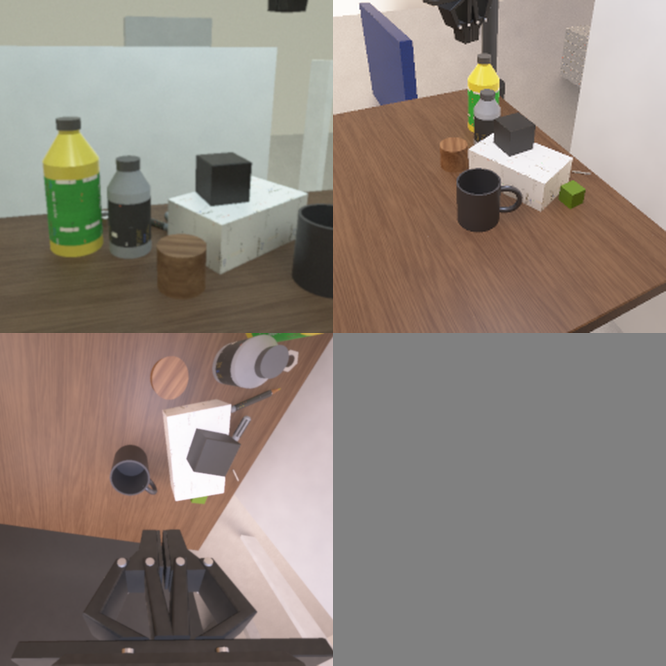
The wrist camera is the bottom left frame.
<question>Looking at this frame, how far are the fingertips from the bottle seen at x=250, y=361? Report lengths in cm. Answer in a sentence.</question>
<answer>The bottle seen at x=250, y=361 sits 24.2 centimetres from the gripper's fingertips.</answer>
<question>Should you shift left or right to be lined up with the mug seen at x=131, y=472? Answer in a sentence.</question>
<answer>The side of the gripper that the mug seen at x=131, y=472 is on is the left.</answer>
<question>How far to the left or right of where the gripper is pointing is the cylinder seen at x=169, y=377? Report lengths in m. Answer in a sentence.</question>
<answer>Taken left-right from the claw, the cylinder seen at x=169, y=377 is located 0.026 metres to the right.</answer>
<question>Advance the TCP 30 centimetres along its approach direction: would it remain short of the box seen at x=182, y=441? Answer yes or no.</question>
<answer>No.</answer>
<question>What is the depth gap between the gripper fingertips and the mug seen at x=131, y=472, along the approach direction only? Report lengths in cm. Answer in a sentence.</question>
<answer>In the gripper's forward direction, the gap from the tips to the mug seen at x=131, y=472 measures 27.4 centimetres.</answer>
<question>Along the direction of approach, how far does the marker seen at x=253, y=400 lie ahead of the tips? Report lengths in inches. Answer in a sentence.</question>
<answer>In the pointing direction, the distance still to close between the jaws and the marker seen at x=253, y=400 is 11.0 inches.</answer>
